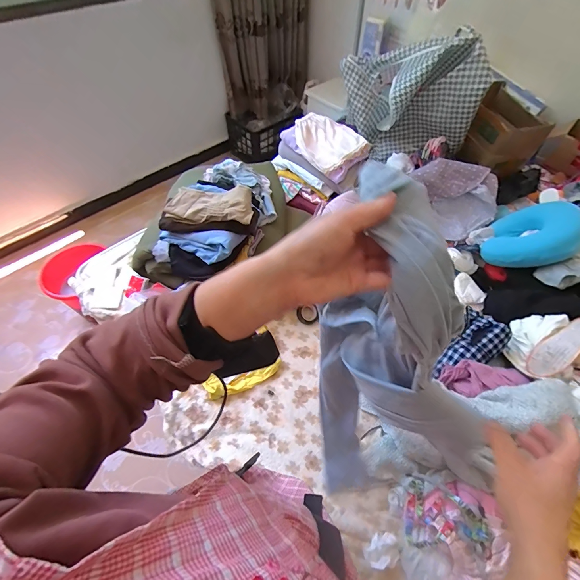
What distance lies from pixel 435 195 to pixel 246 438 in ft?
3.407

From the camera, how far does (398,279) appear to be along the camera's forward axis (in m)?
0.272

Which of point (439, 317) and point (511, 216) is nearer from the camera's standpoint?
point (439, 317)

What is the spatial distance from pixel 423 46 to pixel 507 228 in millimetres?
717

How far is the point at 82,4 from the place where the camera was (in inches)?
46.26

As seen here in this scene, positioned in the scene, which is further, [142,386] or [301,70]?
[301,70]

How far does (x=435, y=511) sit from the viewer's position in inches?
27.13

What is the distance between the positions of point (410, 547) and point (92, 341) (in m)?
0.768

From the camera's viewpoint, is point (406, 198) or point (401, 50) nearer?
point (406, 198)

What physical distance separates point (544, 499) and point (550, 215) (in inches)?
41.88

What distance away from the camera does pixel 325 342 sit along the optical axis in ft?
2.019

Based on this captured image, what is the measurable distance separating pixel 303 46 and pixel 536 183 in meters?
1.630

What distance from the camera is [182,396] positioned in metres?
0.848

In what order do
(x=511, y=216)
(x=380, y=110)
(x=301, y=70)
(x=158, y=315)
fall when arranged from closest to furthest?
(x=158, y=315) < (x=511, y=216) < (x=380, y=110) < (x=301, y=70)

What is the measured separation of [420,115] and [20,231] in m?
1.949

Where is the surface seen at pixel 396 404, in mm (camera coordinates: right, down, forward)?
(153, 164, 452)

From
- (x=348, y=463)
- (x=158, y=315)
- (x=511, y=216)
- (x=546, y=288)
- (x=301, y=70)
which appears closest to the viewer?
(x=158, y=315)

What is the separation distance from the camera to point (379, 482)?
29.81 inches

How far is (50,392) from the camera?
25.4 centimetres

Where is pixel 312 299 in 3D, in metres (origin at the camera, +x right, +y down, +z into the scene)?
(0.019, 0.008, 0.272)

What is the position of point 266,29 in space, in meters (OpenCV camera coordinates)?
(-0.132, -1.459, 1.755)

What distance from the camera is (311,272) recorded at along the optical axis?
25.9cm

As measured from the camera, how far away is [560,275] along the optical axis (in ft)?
3.031
